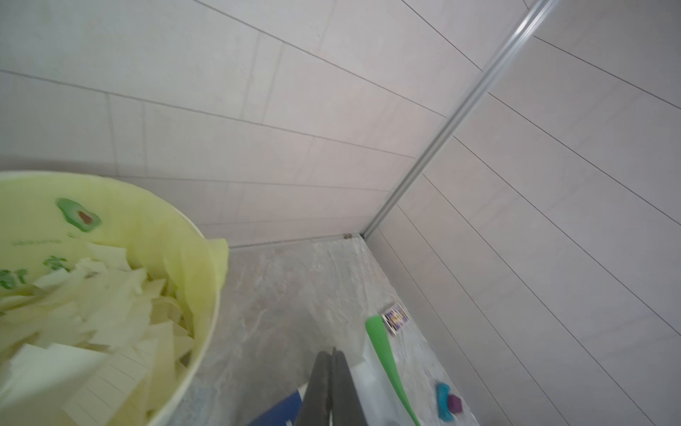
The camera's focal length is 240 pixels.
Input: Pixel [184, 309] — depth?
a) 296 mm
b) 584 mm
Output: a
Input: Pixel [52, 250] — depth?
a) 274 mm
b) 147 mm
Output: a
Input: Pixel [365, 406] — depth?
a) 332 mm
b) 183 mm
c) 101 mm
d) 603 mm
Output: a
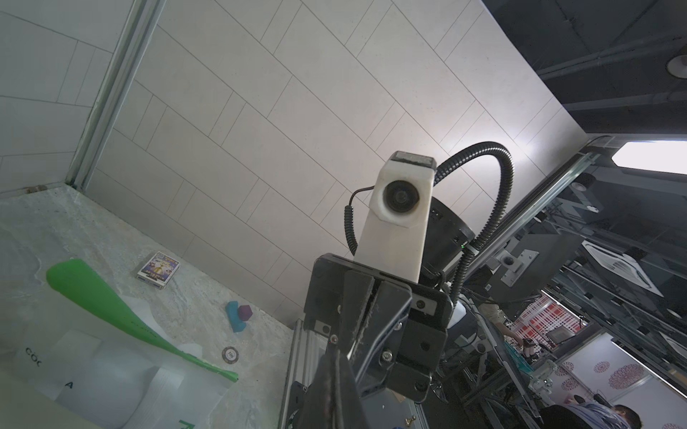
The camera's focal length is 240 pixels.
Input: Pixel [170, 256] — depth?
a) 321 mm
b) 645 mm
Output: b
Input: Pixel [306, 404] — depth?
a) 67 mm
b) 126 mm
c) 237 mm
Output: a
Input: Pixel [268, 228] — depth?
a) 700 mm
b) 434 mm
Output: a
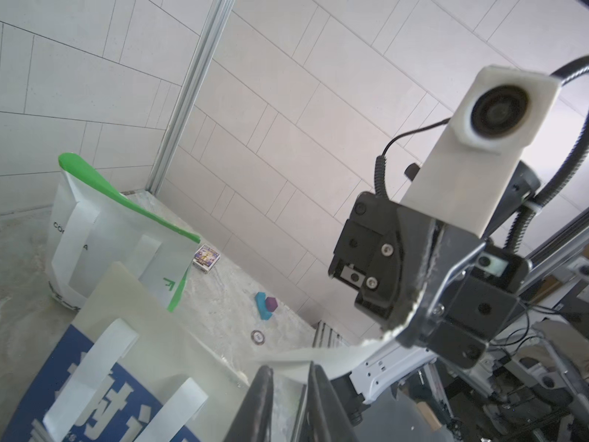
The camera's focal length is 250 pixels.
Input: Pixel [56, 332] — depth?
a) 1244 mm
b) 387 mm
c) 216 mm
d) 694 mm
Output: b
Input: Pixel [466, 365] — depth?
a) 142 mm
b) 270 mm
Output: a
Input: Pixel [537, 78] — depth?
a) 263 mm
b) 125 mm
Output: b
